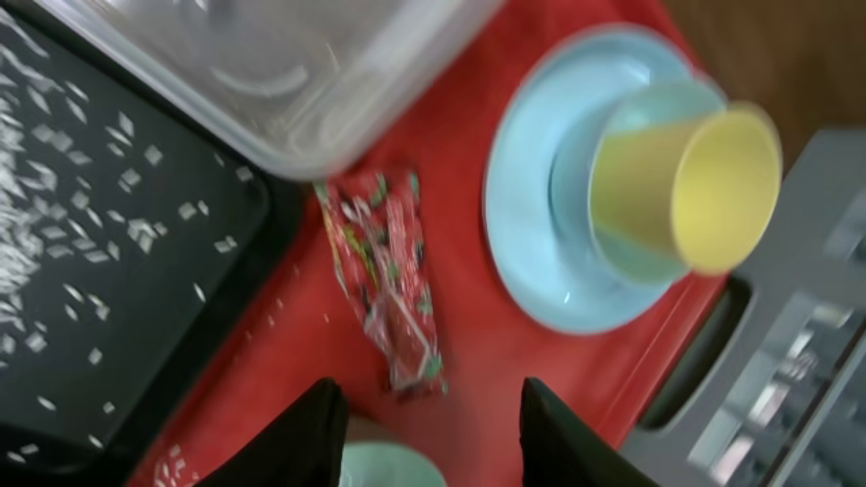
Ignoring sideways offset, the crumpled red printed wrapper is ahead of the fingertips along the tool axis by 0.13 m.
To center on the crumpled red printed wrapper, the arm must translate left.
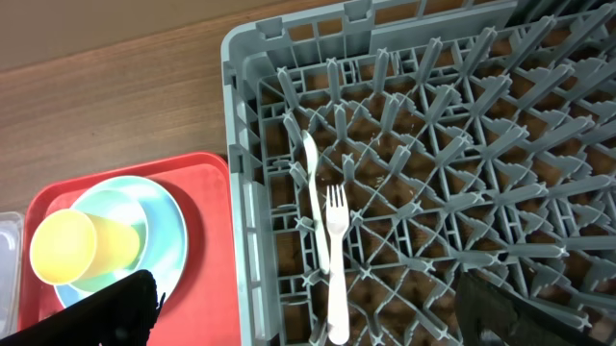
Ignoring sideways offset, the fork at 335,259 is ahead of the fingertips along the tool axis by 0.18 m.
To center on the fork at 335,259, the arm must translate right.
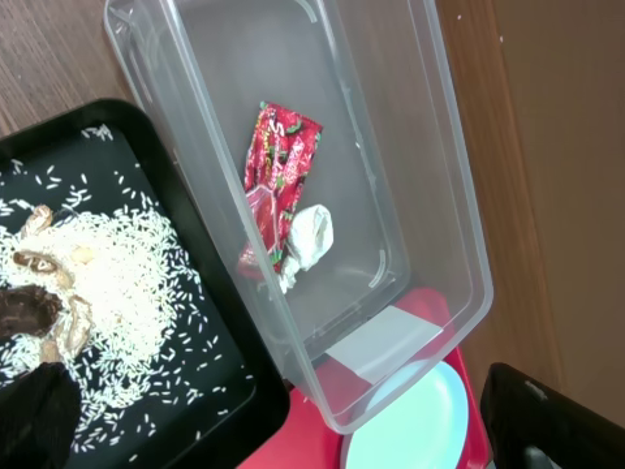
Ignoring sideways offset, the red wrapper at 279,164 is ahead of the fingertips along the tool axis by 0.25 m.
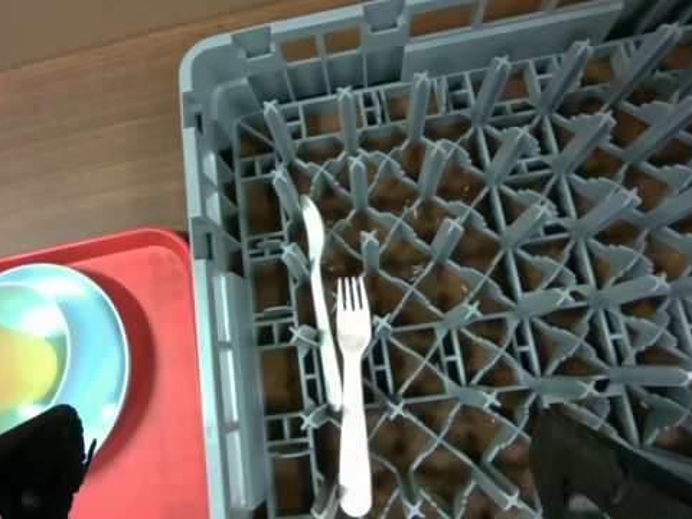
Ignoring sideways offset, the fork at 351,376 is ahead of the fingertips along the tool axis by 0.19 m.
